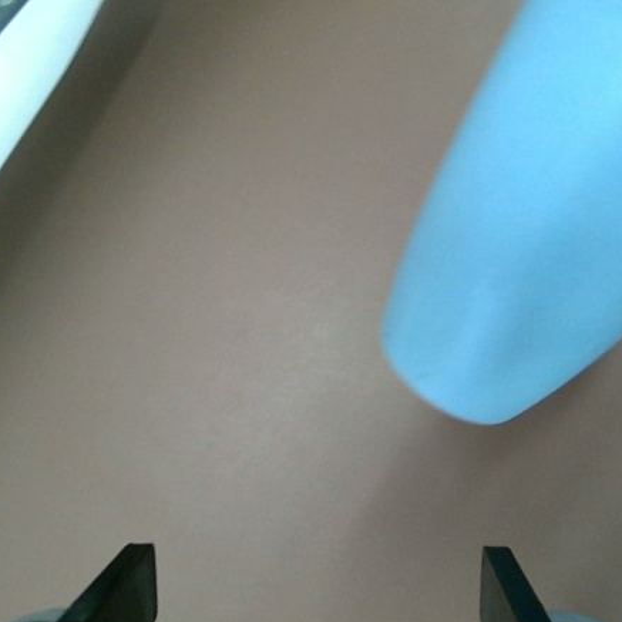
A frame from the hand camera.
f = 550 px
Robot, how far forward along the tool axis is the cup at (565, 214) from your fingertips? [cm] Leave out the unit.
3.2
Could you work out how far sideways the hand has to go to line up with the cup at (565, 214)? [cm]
right by 8.2
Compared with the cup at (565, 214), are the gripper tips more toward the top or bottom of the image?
bottom
